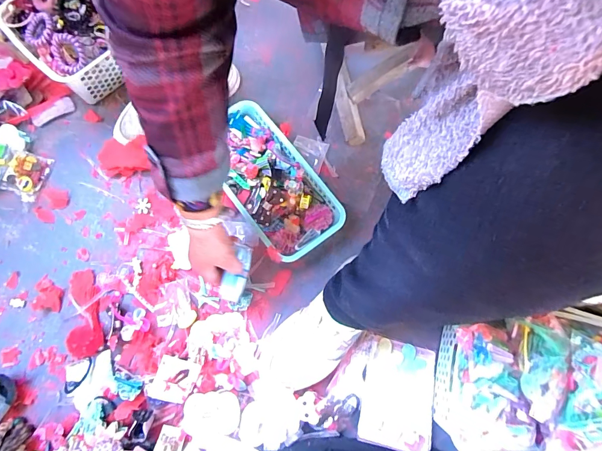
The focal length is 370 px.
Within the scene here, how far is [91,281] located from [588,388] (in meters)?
0.640

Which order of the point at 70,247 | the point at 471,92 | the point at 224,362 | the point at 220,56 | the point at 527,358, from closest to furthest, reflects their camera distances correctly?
the point at 471,92, the point at 220,56, the point at 527,358, the point at 224,362, the point at 70,247

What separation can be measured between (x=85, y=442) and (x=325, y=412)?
0.320 metres

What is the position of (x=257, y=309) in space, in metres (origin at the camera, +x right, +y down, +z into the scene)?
(-0.069, 0.129, 0.557)

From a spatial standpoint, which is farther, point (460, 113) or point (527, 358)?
point (527, 358)

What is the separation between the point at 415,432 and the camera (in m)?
0.521

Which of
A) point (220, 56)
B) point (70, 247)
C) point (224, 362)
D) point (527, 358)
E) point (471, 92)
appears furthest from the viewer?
point (70, 247)

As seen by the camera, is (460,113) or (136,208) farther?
(136,208)

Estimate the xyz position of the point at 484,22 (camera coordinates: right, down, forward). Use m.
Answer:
(0.049, -0.055, 0.105)

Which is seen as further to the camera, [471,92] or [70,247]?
[70,247]

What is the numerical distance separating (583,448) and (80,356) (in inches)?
23.56

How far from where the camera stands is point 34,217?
56.6 centimetres

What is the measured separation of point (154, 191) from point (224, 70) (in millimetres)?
319

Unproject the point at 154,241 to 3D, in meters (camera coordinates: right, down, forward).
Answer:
(-0.238, 0.026, 0.571)

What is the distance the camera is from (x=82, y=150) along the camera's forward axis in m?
0.609

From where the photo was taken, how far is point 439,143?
0.640ft

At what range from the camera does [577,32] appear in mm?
96

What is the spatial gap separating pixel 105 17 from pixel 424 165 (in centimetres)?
27.0

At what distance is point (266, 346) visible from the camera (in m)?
0.538

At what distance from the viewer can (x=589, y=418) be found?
407 mm

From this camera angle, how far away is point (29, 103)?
60.2 centimetres

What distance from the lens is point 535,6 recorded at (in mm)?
97

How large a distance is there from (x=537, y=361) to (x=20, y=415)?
672 mm
